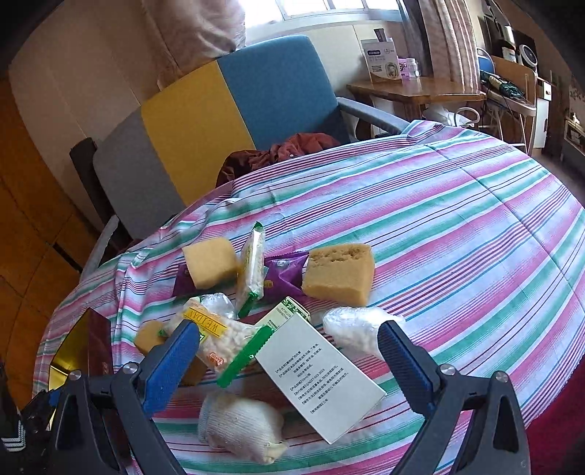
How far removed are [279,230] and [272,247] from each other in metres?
0.032

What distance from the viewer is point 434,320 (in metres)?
0.175

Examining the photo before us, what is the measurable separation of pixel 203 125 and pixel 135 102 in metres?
0.535

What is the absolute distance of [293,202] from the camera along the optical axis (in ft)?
1.177

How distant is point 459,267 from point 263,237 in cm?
23.7

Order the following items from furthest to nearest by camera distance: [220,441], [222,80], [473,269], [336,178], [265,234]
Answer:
[222,80]
[336,178]
[265,234]
[473,269]
[220,441]

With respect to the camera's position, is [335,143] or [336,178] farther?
[335,143]

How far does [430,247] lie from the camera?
0.226 meters

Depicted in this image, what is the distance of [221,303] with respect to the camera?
23.5cm

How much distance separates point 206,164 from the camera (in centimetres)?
80.5

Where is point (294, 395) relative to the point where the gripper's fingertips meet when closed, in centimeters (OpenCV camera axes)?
(0.4, 6.0, 0.4)

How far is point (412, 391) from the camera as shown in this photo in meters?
0.067

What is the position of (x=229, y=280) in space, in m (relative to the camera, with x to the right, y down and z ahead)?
(-0.075, 0.032, 0.281)

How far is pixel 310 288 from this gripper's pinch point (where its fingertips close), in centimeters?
9.0

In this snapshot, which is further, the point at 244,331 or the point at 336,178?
the point at 336,178

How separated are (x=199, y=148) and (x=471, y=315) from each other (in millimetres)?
934

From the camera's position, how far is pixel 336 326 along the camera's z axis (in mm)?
179

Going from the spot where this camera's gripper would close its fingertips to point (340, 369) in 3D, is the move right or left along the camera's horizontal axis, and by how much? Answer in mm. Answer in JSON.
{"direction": "right", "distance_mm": 34}

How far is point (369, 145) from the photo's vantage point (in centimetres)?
40.3

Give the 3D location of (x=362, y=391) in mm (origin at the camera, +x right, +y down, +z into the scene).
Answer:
(48, 88, 120)

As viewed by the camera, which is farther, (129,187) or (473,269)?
(129,187)

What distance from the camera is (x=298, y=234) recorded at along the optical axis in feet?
1.014

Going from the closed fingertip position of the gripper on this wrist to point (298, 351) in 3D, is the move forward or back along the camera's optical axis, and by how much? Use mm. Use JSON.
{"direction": "forward", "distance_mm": 26}

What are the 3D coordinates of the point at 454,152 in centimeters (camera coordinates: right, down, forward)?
(33.1, -20.4, 31.9)

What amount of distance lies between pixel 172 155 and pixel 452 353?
999 millimetres

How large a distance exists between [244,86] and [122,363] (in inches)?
35.27

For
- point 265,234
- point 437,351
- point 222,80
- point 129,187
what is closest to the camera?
point 437,351
